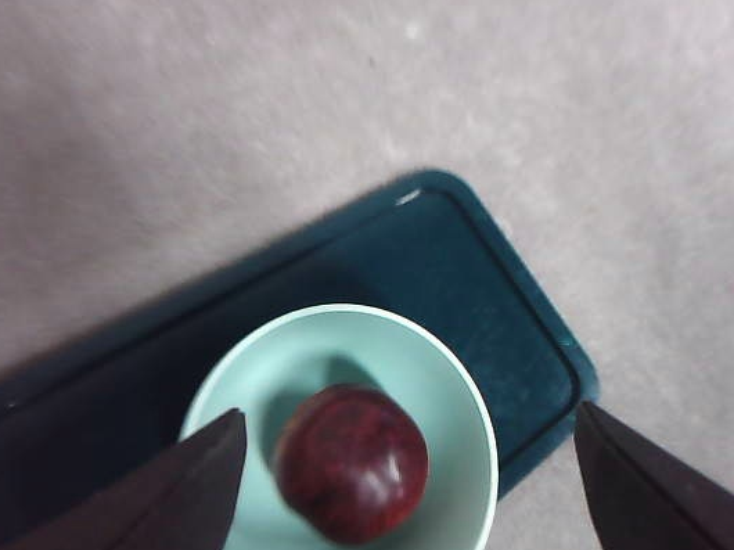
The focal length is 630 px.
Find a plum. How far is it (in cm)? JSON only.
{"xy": [349, 452], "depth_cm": 23.8}
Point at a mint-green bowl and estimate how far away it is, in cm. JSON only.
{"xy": [312, 348], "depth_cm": 27.9}
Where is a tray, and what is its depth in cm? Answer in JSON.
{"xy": [417, 250], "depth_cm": 33.6}
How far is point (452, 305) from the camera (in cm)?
33.3
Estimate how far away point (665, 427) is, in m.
0.36
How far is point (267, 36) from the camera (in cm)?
35.6
